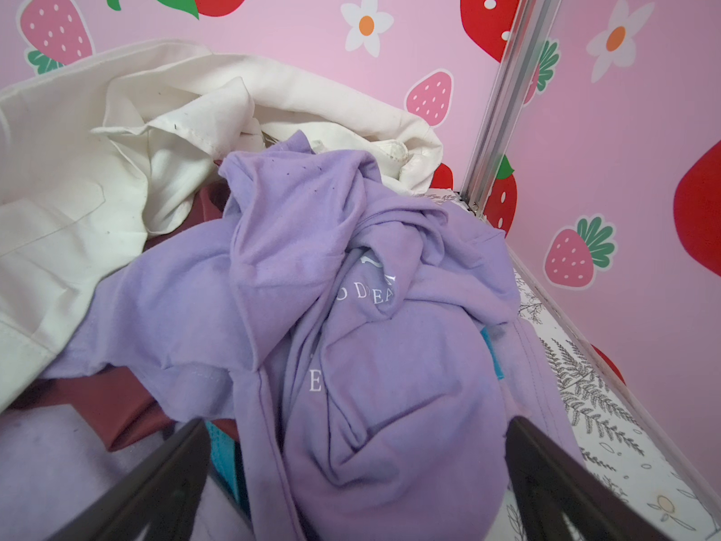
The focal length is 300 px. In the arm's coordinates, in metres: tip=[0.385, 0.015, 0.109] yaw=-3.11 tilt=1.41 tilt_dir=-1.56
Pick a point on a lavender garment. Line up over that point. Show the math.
Lavender garment: pixel (352, 281)
Going straight down, the gripper lands at: (343, 497)
Gap right in the picture ≈ 0.000 m
Gap up in the picture ≈ 0.083 m
Picture right, in the arm's axes = (cos(yaw), sin(yaw)) = (cos(-3.11), sin(-3.11)) = (-1.000, -0.032)
Picture up, in the arm's axes = (-sin(yaw), cos(yaw)) = (0.032, -1.000)
Move = gap right · picture right + gap up · picture up = 0.000 · (-1.000, -0.032) + 0.083 · (0.032, -1.000) = (0.003, -0.083) m
Target = tip + move = (0.385, 0.015) + (0.003, -0.083) = (0.388, -0.068) m
Length of the move = √(0.003² + (-0.083)²) = 0.083 m
Already lined up (within 0.02 m)? 0.083 ≥ 0.02, so no
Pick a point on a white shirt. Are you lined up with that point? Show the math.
White shirt: pixel (47, 187)
Going straight down, the gripper lands at: (343, 497)
Gap right in the picture ≈ -0.188 m
Gap up in the picture ≈ 0.131 m
Picture right, in the arm's axes = (cos(yaw), sin(yaw)) = (cos(-3.11), sin(-3.11)) = (-1.000, -0.032)
Picture up, in the arm's axes = (-sin(yaw), cos(yaw)) = (0.032, -1.000)
Move = gap right · picture right + gap up · picture up = -0.188 · (-1.000, -0.032) + 0.131 · (0.032, -1.000) = (0.192, -0.125) m
Target = tip + move = (0.385, 0.015) + (0.192, -0.125) = (0.577, -0.110) m
Length of the move = √(0.192² + (-0.125)²) = 0.229 m
Lined up (within 0.02 m)? 0.229 ≥ 0.02, so no
